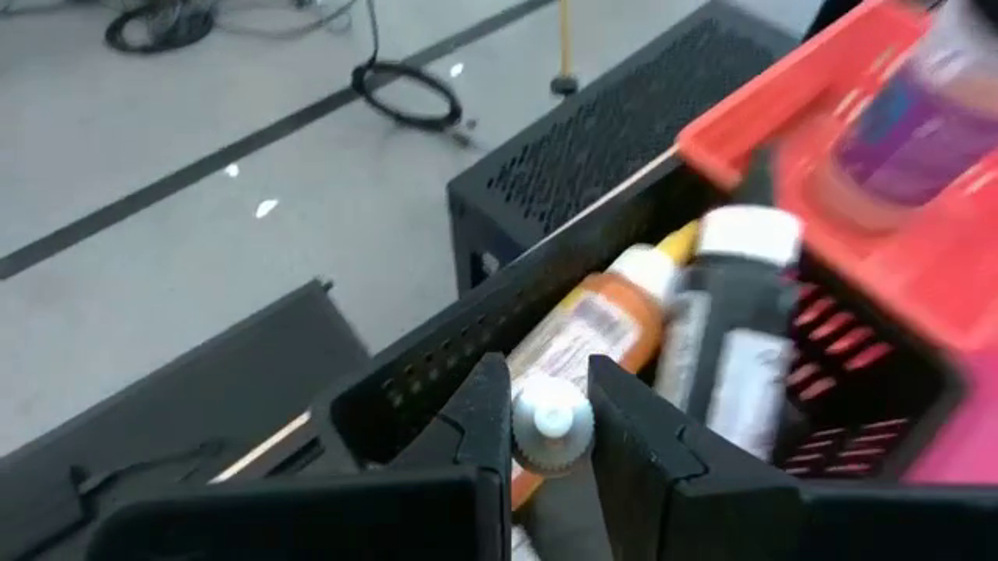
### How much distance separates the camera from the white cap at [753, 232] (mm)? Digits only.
149

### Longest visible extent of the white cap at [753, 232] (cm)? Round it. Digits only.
3

